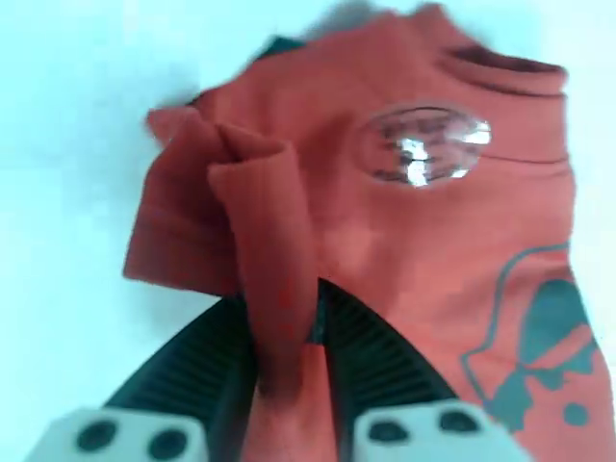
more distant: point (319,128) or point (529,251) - point (529,251)
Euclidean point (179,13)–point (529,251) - 6 in
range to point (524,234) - 6 in
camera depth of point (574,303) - 7 in
